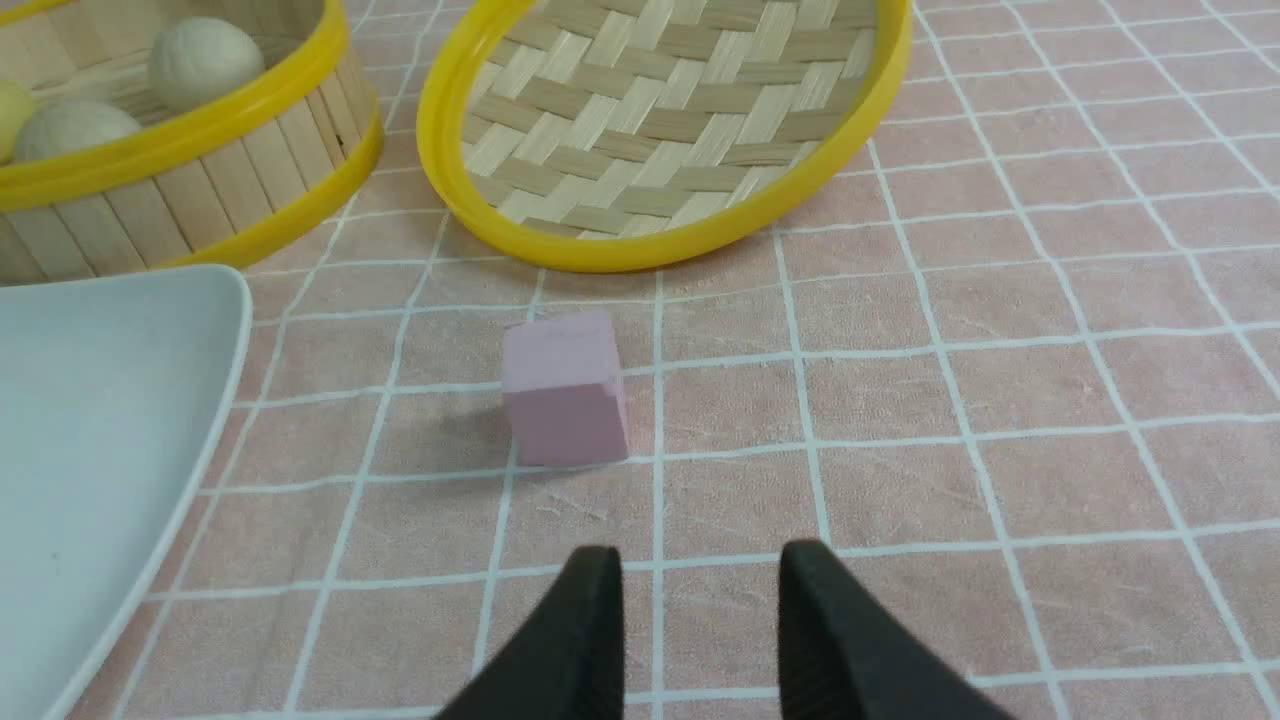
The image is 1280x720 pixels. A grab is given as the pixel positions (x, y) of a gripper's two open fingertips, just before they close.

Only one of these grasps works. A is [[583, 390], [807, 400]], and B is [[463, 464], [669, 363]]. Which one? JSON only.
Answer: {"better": "B", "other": "finger_hits_object"}

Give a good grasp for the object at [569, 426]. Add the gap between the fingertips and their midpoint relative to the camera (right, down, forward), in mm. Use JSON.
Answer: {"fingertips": [[488, 420], [659, 400]], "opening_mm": 56, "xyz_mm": [-28, 11, 295]}

